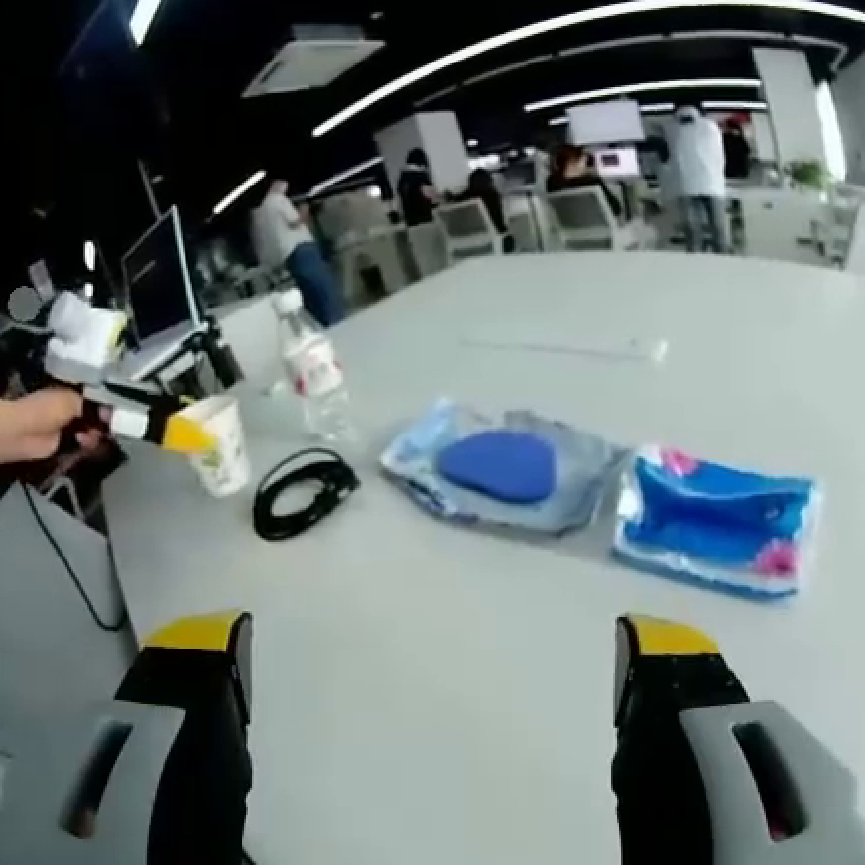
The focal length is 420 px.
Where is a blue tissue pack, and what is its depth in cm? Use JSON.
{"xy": [703, 524], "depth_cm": 22.5}
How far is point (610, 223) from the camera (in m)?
2.148
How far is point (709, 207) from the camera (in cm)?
191.3
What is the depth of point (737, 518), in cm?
21.0
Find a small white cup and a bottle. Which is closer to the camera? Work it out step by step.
Small white cup: pixel (223, 467), depth ≈ 38.6 cm
Bottle: pixel (310, 366), depth ≈ 43.3 cm
Compare the depths: 38.6 < 43.3
Closer: small white cup
